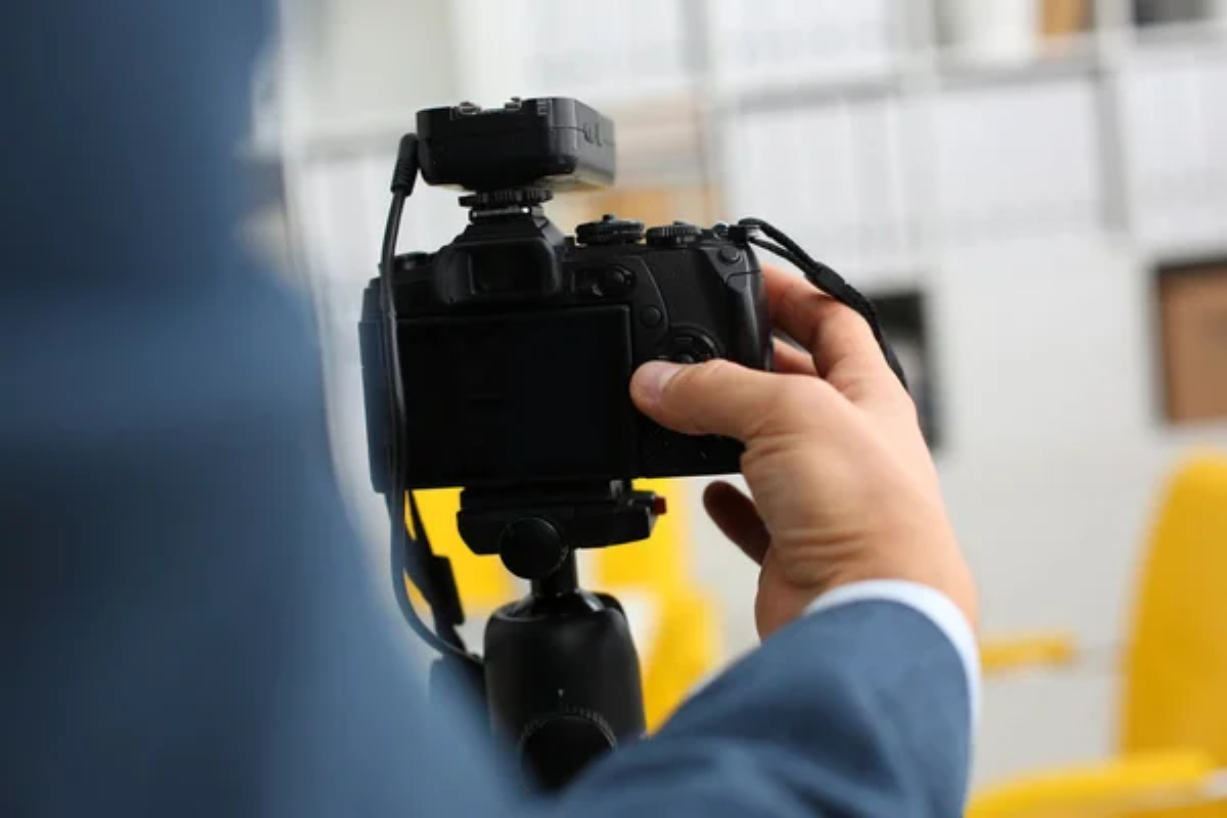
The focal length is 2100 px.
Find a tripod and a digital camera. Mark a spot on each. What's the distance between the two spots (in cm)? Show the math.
Tripod: at (561, 624), depth ≈ 72.3 cm
Digital camera: at (549, 315), depth ≈ 69.5 cm
Gap in the image plane ≈ 10.5 cm
Depth gap = 72.3 - 69.5 = 2.8 cm
Total distance = √(gap in the image plane² + depth gap²) = √(10.5² + 2.8²) = 10.9 cm
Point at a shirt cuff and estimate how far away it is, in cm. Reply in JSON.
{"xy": [925, 608], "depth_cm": 57.8}
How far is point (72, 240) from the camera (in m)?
0.51
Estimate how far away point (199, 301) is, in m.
0.52
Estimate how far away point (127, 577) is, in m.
0.52
